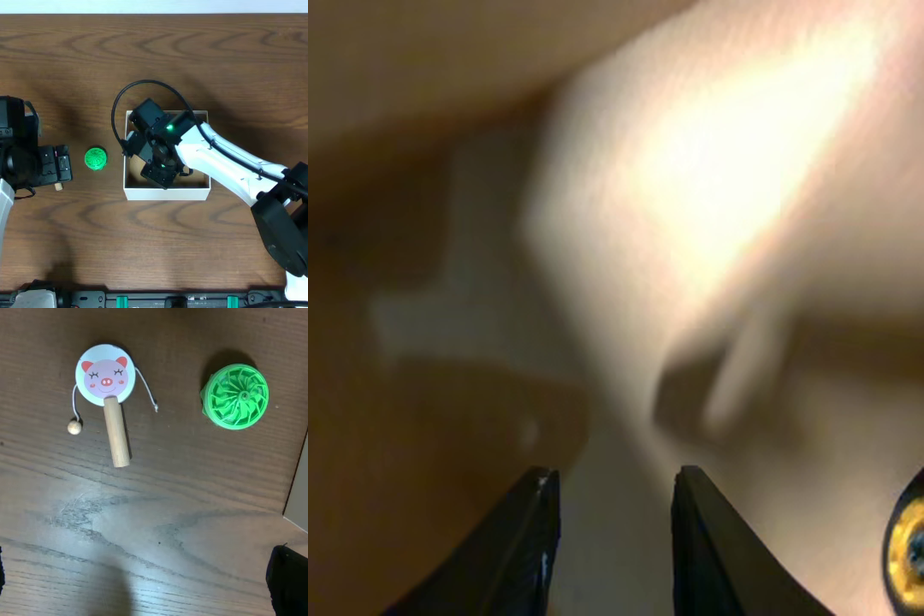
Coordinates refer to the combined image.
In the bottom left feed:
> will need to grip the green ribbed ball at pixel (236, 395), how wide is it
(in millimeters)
52 millimeters.
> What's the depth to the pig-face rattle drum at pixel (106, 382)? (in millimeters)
230 millimeters.
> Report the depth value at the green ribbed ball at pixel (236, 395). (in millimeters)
217 millimeters.
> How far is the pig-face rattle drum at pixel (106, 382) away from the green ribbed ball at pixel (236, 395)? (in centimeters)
10.5 centimeters.
